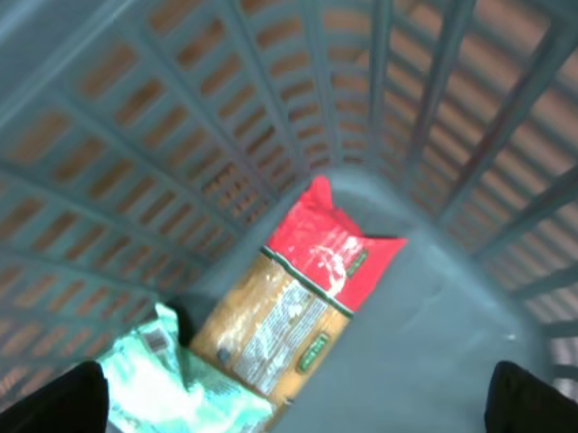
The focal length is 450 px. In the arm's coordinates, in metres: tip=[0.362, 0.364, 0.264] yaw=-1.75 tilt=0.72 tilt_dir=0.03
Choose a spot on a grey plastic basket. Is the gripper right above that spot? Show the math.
Grey plastic basket: pixel (89, 133)
Where the gripper would land: (347, 356)
Offset right in the picture ≈ -0.095 m
Offset up in the picture ≈ 0.094 m
Picture right, in the arm's axes = (cos(yaw), sin(yaw)) = (cos(-1.75), sin(-1.75)) = (-0.178, -0.984)
Picture up, in the arm's axes = (-sin(yaw), cos(yaw)) = (0.984, -0.178)
Move = offset right × picture right + offset up × picture up = -0.095 × (-0.178, -0.984) + 0.094 × (0.984, -0.178) = (0.109, 0.077) m
Goal = tip + move = (0.362, 0.364) + (0.109, 0.077) = (0.471, 0.441) m
Distance to move = √(0.109² + 0.077²) = 0.133 m
Lined up (within 0.02 m)? 0.133 ≥ 0.02, so no
